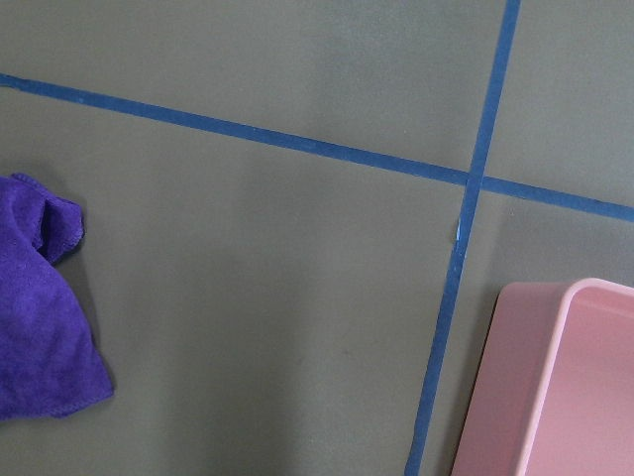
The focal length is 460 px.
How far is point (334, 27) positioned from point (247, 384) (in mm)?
262

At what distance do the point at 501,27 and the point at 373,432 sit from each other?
11.88 inches

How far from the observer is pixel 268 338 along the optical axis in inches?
12.83

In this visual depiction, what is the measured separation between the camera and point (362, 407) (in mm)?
324

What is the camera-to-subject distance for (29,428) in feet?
1.076

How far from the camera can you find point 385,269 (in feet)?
1.065

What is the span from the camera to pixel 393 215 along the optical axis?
0.325m

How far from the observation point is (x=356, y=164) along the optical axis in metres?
0.326

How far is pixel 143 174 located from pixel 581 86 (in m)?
0.318

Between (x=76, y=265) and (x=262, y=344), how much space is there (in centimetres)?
14.5

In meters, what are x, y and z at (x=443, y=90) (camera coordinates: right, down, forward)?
(0.089, -0.104, 0.326)

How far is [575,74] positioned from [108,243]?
1.161ft

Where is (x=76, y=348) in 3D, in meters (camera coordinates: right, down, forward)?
(-0.164, 0.076, 0.310)

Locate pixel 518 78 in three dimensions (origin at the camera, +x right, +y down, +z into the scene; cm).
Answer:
(14.2, -11.2, 32.5)

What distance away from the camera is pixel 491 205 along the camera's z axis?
324 mm

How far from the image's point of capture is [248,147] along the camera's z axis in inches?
12.92

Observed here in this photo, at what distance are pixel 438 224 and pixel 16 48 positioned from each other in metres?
0.332

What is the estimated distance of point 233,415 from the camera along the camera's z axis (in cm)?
32.6
